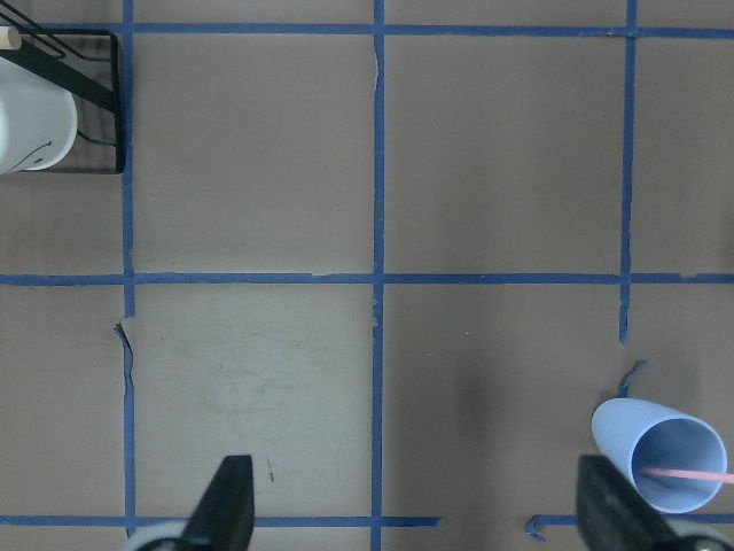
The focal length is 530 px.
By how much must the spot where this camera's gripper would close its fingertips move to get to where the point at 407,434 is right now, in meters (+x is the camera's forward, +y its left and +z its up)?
(0.361, -0.023, -0.099)

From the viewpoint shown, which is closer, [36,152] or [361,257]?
[36,152]

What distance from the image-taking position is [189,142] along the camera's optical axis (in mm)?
511

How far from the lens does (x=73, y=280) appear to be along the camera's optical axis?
51.3 cm

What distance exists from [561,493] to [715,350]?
207 millimetres

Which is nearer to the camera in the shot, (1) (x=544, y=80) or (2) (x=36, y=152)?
(2) (x=36, y=152)

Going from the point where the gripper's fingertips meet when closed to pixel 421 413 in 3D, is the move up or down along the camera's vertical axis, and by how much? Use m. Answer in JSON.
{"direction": "down", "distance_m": 0.078}

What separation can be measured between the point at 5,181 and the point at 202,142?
194mm

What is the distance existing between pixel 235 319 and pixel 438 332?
0.198 m

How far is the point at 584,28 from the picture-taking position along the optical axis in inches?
20.18

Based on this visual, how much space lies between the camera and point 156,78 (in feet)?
1.670

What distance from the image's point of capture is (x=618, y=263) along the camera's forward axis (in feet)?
1.703

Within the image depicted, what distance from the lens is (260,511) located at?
0.521 metres

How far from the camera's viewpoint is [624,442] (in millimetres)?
434

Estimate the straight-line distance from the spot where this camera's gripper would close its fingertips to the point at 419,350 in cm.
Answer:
36.1

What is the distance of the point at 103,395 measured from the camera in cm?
51.7

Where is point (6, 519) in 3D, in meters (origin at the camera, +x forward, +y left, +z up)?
(0.517, 0.360, -0.241)

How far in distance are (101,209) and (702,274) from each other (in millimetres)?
589

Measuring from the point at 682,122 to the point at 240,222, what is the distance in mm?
442

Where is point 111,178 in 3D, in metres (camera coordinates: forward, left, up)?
(0.511, 0.251, 0.092)

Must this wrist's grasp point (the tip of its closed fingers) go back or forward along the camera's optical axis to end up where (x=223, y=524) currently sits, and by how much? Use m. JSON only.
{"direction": "back", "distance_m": 0.043}

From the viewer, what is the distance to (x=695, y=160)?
0.517 m

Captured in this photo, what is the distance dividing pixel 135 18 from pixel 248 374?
35.9 cm

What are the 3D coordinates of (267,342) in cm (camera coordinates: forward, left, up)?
(51.8, 10.2, -6.6)
